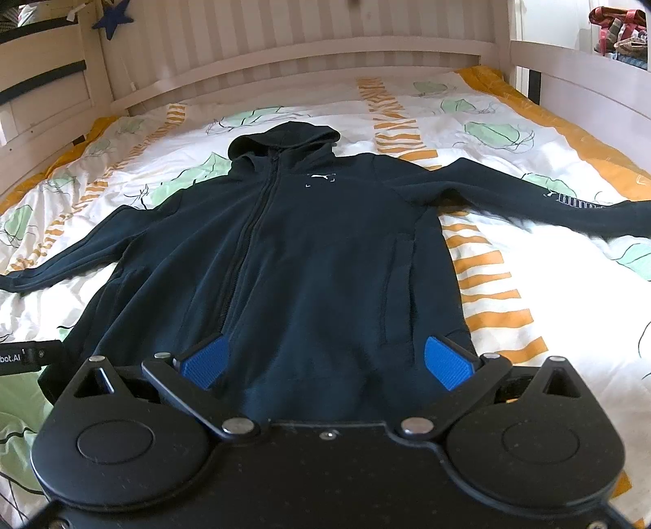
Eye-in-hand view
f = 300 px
How much is the distance from the zipper @ column 246, row 239 to the surface at column 293, row 394? In mm, please. Digits only.

203

Work out which of the sleeve @ column 541, row 200 and the pale wooden headboard @ column 285, row 53 is closer to the camera.

sleeve

At what distance from the camera does the black zip-up hoodie @ column 309, row 252 appear? In mm, please. Digits only.

308

How much distance separates the camera from the surface at column 293, row 394? In mm, please. Digits only.

193

